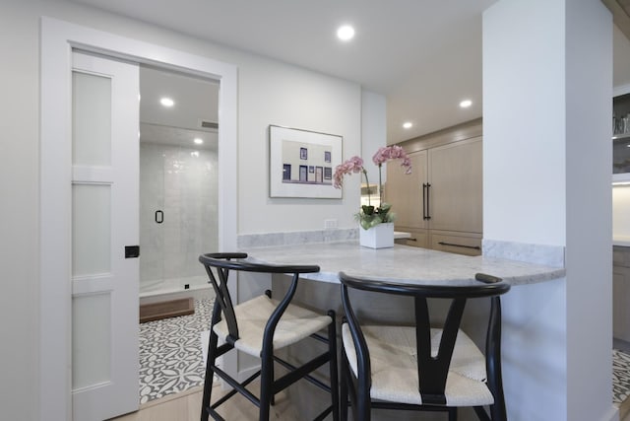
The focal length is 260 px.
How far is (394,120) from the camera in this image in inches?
139

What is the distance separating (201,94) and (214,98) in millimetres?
128

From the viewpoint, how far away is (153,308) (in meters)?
3.19

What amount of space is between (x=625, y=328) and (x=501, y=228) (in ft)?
7.08

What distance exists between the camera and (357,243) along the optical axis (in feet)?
7.00

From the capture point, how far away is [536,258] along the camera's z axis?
123cm

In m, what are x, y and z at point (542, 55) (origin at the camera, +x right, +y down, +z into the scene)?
(1.07, -0.73, 1.23)

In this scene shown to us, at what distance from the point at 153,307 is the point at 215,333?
8.39 feet

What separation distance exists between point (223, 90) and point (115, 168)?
0.86 metres

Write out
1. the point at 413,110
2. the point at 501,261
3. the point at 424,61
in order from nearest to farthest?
the point at 501,261
the point at 424,61
the point at 413,110

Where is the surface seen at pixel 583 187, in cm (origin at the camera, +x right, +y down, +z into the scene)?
(128, -11, 125)

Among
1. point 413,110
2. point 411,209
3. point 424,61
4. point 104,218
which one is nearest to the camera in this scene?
point 104,218

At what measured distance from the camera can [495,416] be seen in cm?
78

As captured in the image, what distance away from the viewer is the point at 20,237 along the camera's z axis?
4.47 feet

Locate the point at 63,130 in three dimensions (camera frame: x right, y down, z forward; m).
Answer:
(-1.38, -0.44, 1.44)

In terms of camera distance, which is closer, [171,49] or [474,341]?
[474,341]

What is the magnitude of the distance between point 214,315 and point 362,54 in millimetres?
2037

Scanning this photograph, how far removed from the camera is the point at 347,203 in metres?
2.41

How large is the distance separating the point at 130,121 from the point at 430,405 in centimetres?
205

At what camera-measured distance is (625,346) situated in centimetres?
230

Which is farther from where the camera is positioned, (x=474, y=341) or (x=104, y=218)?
(x=104, y=218)

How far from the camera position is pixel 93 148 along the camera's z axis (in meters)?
1.56
